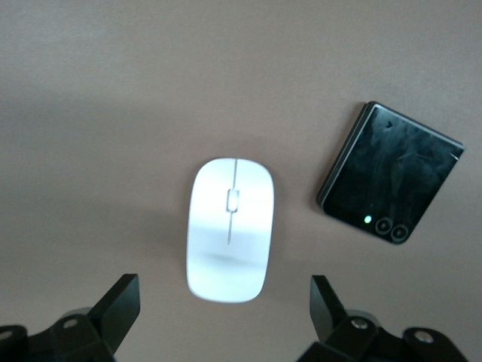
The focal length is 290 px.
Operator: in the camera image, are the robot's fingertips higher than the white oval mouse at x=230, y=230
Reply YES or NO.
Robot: NO.
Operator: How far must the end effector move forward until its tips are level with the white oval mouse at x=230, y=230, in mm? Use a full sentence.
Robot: The fingertips would draw level with the white oval mouse at x=230, y=230 after a forward move of 38 mm.
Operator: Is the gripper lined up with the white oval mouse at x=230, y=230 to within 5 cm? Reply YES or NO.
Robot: YES.
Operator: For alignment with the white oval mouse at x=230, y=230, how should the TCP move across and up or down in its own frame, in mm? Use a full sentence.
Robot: In gripper coordinates, pointing the fingers straight at the white oval mouse at x=230, y=230 calls for a shift of 1 mm to the right and 27 mm up.
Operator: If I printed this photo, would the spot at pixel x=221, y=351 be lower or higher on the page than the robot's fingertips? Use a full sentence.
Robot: In the photo, the spot at pixel x=221, y=351 appears lower than the robot's fingertips.
